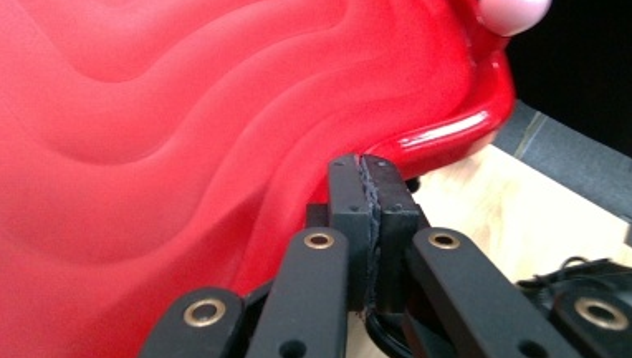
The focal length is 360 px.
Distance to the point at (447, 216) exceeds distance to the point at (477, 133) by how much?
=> 34.4cm.
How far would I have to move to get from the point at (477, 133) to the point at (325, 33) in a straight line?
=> 8.6cm.
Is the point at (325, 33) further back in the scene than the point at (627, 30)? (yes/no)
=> No.
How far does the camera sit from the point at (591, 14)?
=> 101.0cm.
